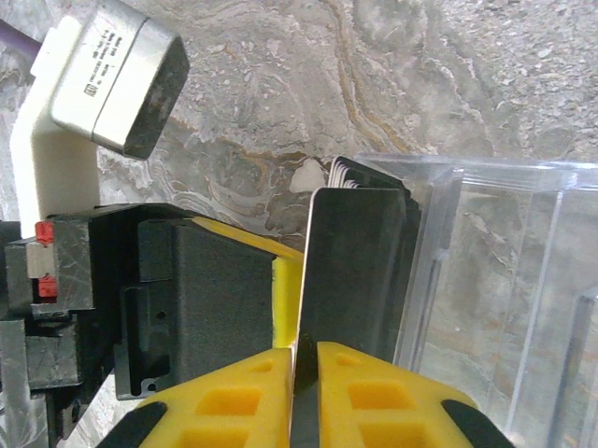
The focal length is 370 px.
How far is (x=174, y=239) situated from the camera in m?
0.12

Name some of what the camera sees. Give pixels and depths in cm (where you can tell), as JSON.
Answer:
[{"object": "dark credit card", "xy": [360, 271], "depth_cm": 8.9}, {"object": "clear box", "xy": [505, 261]}]

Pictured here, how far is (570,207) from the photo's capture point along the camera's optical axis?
0.12 meters

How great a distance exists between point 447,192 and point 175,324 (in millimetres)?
111

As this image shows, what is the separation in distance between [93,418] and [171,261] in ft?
0.75

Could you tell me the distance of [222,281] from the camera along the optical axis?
121 millimetres

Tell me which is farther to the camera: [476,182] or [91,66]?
[476,182]

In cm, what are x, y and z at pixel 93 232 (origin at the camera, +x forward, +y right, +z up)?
(9.6, -5.5, -0.2)

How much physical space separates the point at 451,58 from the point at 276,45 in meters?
0.09

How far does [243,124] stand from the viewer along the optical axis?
0.656ft

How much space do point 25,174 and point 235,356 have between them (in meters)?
0.09

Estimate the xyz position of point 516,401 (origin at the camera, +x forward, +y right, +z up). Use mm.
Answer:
(126, 75, -62)

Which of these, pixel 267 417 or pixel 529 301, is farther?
pixel 529 301

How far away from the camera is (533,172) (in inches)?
4.96

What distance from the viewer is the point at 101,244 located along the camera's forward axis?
3.97 inches

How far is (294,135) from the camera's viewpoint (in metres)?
0.18

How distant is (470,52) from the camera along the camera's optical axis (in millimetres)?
139

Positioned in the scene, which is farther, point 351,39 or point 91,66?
point 351,39
